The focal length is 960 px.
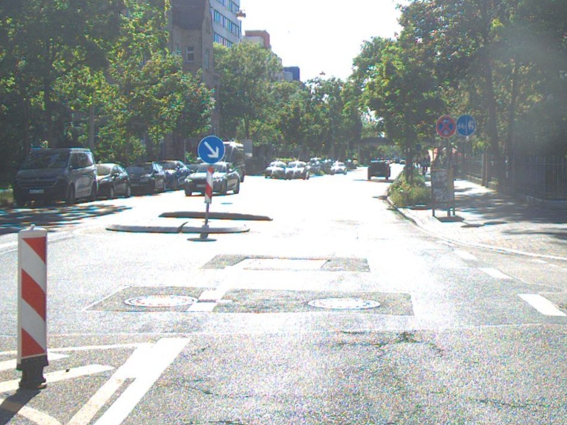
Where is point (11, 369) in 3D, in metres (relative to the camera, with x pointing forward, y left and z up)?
(7.04, 1.90, -1.05)

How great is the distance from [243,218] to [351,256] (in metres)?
10.3

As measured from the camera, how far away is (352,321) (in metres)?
9.22

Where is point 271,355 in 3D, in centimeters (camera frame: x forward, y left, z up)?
(769, 9, -107)

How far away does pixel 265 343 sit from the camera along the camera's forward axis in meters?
8.28

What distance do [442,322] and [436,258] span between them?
637 cm

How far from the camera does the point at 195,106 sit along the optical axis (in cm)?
6536

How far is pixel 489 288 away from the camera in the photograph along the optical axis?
1147cm

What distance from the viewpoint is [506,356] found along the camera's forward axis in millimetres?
7517

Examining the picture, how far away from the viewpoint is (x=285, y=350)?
25.7 feet

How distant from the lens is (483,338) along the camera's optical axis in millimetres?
8334

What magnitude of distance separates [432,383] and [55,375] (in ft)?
8.67

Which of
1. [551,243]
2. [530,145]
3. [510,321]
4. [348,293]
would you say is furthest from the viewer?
[530,145]

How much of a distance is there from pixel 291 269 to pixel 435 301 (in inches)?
134

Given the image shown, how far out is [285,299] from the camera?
10.6 m

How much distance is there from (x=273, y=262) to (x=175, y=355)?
22.6 feet

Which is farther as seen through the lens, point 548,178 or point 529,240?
point 548,178

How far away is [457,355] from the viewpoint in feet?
24.7

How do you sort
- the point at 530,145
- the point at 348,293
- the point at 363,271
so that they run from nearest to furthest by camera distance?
the point at 348,293 → the point at 363,271 → the point at 530,145

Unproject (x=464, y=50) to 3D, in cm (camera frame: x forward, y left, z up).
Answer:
(4326, -830, 704)

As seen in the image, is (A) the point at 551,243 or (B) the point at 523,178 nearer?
(A) the point at 551,243

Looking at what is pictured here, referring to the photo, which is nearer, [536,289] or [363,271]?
[536,289]

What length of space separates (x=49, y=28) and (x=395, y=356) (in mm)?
28776
